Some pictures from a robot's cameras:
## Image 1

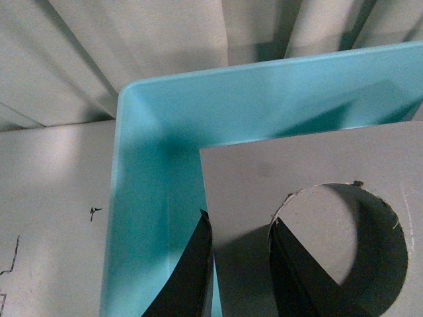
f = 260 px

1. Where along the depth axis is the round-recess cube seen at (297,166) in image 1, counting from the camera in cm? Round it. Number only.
10
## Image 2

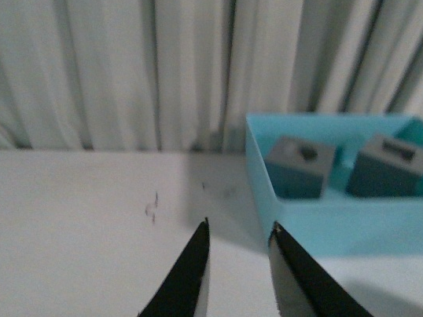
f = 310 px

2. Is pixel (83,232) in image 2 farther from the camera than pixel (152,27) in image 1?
Yes
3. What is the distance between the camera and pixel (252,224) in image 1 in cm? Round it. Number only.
9
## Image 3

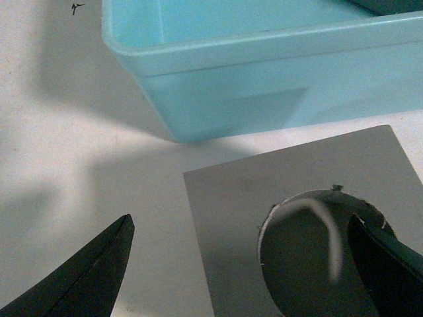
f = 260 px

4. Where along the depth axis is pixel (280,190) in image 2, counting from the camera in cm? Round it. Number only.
46
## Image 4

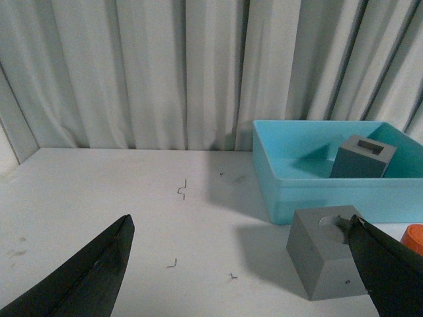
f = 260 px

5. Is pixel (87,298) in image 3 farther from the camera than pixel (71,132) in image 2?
No
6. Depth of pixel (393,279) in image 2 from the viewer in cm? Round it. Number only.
39
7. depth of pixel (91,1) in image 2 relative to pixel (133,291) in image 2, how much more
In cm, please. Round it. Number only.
8
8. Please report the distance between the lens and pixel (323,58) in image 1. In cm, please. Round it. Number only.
19
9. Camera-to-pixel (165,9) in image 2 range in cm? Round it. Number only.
45
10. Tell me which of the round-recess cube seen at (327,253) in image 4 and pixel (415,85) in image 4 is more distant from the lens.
pixel (415,85) in image 4
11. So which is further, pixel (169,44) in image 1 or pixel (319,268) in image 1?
pixel (169,44) in image 1
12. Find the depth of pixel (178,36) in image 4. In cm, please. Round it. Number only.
52
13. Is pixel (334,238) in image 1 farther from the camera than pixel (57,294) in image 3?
Yes
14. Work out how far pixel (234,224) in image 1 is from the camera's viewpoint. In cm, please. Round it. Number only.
9
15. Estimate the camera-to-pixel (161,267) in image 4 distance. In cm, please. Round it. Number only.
38
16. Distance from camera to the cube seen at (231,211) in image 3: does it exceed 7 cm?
Yes
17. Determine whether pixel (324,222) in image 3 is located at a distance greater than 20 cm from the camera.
No
